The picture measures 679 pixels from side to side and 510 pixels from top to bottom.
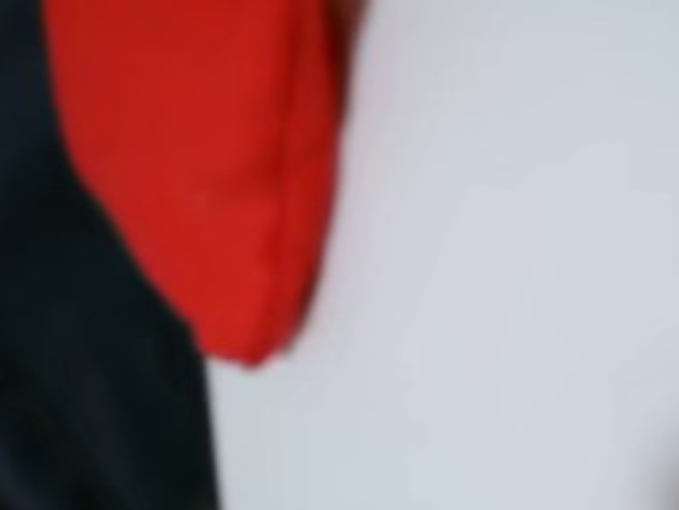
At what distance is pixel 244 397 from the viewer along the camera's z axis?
0.24 meters

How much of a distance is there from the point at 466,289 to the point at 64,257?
240 mm

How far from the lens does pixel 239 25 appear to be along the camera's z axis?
17.5 centimetres

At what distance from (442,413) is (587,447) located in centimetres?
3.6

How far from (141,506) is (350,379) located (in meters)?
0.25

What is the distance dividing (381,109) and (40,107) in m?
0.20

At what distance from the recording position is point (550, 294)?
151mm

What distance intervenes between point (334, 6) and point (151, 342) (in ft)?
0.72

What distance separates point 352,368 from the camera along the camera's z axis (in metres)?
0.20

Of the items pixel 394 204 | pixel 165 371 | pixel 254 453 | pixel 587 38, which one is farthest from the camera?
pixel 165 371

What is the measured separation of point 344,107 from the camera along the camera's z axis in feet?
0.60

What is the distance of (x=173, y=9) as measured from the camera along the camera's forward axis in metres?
0.19

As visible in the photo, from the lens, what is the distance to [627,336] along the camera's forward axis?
0.14m

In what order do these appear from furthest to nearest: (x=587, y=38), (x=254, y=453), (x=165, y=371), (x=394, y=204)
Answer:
1. (x=165, y=371)
2. (x=254, y=453)
3. (x=394, y=204)
4. (x=587, y=38)

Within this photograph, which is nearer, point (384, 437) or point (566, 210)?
point (566, 210)

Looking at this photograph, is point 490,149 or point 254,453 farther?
point 254,453

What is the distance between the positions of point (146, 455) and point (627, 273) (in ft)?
0.98

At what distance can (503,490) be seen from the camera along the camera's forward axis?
170 mm

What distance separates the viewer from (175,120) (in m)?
0.20

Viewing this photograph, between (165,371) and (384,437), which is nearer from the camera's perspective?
(384,437)

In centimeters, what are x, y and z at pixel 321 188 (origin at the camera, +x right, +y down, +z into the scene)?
(-0.3, -1.3, 18.7)

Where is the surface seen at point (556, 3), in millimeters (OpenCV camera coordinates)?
(32, -38, 139)

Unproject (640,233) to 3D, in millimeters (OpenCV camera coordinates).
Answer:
(45, -4, 135)
